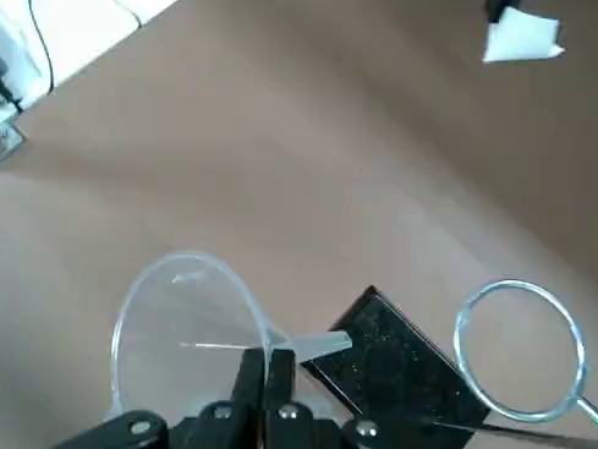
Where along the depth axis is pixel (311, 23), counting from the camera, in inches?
29.1 in
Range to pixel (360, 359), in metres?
0.578 m
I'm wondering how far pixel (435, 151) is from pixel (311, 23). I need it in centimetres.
27.9 cm
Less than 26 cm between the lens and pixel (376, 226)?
no
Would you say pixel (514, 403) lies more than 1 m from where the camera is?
no
